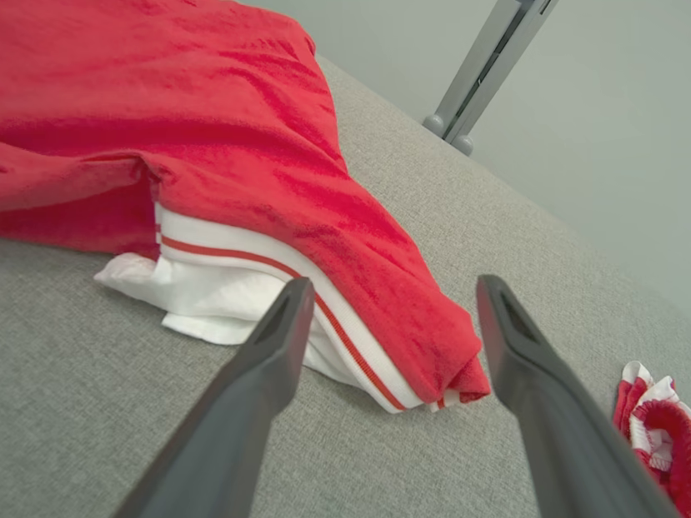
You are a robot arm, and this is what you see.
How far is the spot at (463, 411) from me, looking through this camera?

216 mm.

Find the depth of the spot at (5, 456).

152 mm.

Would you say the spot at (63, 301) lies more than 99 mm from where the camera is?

Yes.

